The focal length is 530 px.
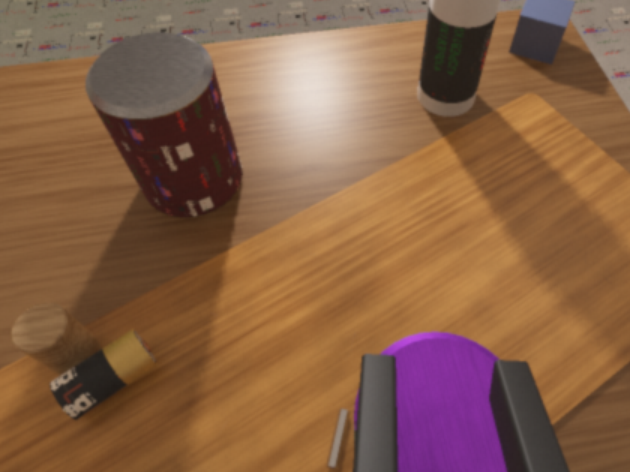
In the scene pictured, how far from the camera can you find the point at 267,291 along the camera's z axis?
360 mm

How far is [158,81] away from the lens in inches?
12.41

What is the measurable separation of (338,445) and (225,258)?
14.7 centimetres

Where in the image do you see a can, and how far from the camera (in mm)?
(444, 430), 191 mm

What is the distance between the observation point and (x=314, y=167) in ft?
1.364

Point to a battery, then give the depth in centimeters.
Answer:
(102, 375), 31.4 centimeters

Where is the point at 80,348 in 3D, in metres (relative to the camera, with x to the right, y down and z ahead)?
(-0.133, 0.064, 0.322)

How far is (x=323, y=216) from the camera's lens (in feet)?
1.275

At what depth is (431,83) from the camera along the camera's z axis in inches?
16.35

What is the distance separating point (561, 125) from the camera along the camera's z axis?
1.380 feet

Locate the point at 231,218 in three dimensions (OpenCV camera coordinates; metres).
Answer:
(-0.060, -0.014, 0.396)

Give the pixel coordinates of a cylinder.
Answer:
[53, 337]

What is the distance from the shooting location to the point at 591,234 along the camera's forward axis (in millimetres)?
366

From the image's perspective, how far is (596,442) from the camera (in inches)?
11.72
